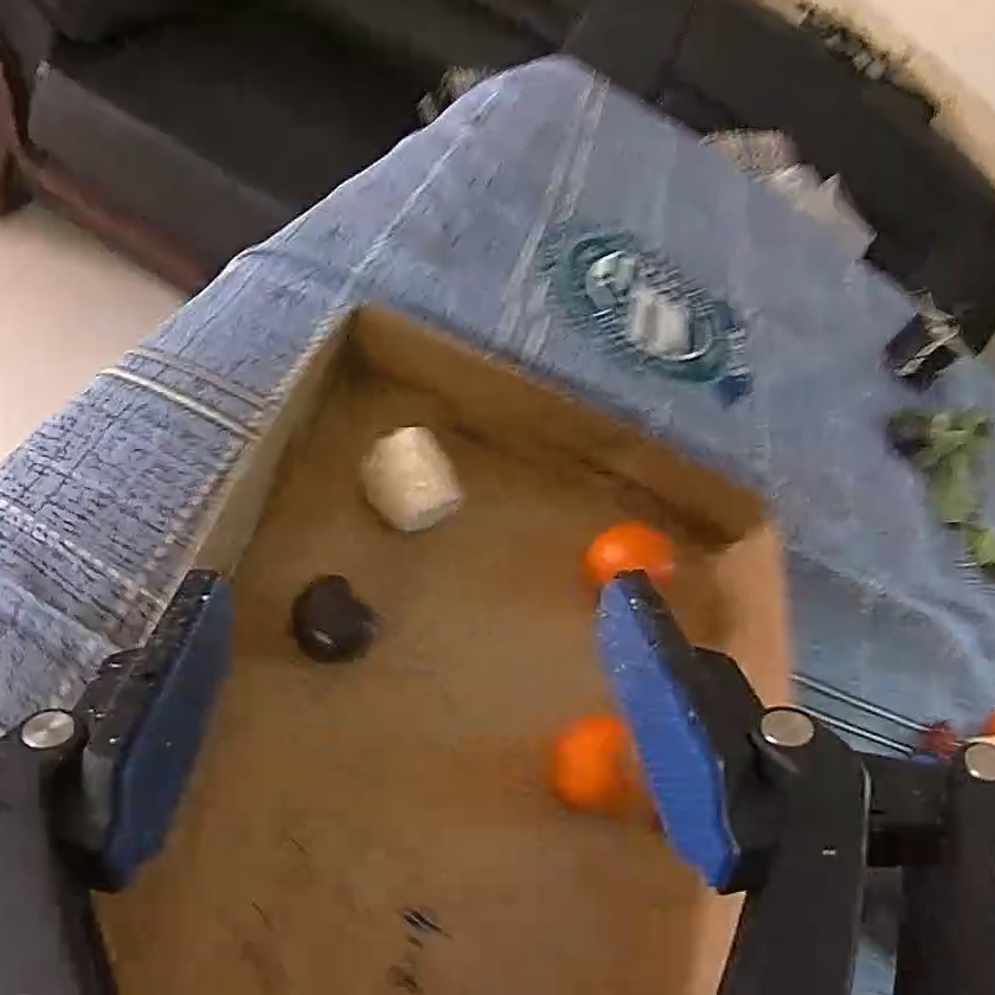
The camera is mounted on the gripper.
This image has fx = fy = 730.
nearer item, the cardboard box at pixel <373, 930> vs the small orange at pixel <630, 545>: cardboard box
